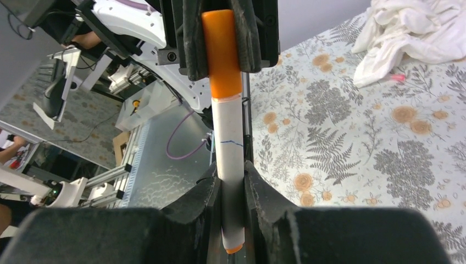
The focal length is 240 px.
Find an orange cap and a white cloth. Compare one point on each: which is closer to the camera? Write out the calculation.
Orange cap: pixel (218, 18), depth ≈ 7.8 cm
White cloth: pixel (416, 27), depth ≈ 49.0 cm
Depths: 7.8 < 49.0
Closer to the camera: orange cap
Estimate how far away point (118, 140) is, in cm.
233.6
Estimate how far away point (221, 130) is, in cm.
9.6
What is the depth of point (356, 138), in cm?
48.9
